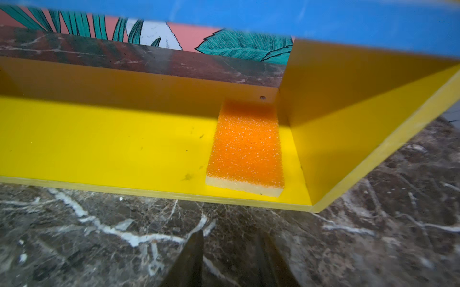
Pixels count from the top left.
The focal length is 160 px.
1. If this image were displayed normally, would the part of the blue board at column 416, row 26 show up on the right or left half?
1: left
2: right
2
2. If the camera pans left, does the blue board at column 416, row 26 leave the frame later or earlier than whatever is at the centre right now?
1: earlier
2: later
1
